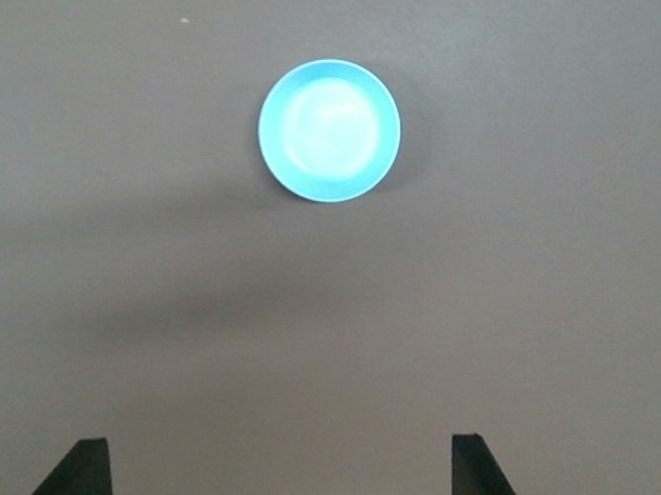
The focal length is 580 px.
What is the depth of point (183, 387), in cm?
58.8
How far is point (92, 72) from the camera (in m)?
0.522
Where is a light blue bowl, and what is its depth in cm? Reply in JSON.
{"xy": [327, 116], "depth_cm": 52.6}
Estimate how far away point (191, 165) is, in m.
0.540
